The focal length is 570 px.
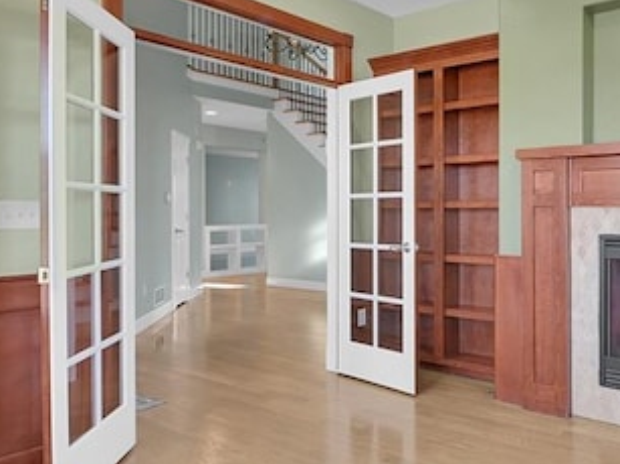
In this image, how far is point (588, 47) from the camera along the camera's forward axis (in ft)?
10.3

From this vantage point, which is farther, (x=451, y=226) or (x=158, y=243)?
(x=158, y=243)

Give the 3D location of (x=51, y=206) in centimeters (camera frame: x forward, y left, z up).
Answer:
(241, 92, 10)

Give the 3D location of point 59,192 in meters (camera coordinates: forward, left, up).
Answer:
(2.44, 0.91, 0.15)

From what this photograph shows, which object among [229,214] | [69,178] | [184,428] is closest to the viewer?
[69,178]

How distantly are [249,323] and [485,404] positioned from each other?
11.0 ft

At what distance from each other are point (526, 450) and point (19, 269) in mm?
2541

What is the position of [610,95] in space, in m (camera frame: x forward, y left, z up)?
(3.09, -1.80, 0.82)

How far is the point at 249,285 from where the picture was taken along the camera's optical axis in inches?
373

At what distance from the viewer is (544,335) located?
318cm

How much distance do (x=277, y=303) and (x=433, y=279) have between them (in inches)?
138

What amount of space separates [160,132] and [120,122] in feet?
12.0

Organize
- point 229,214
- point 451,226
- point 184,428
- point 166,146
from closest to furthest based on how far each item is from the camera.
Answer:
1. point 184,428
2. point 451,226
3. point 166,146
4. point 229,214

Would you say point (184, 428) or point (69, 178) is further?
point (184, 428)

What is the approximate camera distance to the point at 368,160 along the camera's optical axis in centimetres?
409

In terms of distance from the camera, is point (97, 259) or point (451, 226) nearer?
point (97, 259)

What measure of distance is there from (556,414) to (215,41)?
639cm

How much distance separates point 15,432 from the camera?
296 cm

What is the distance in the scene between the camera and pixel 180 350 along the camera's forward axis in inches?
207

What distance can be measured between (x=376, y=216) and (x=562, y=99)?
151 cm

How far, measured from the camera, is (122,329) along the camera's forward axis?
10.2 ft

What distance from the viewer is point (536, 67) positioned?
3.29m

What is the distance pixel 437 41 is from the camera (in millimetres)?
4531
